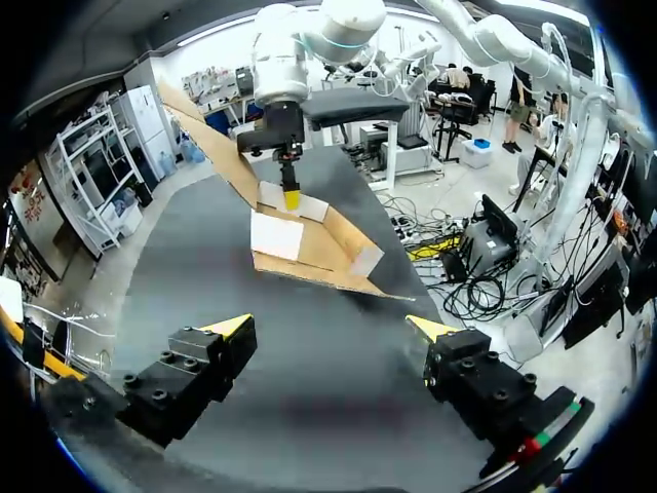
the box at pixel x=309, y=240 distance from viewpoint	0.311 m
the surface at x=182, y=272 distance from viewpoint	0.396 m
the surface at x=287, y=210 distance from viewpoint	0.375 m
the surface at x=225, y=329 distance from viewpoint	0.087 m
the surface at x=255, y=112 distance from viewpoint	3.519 m
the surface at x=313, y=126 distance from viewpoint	1.273 m
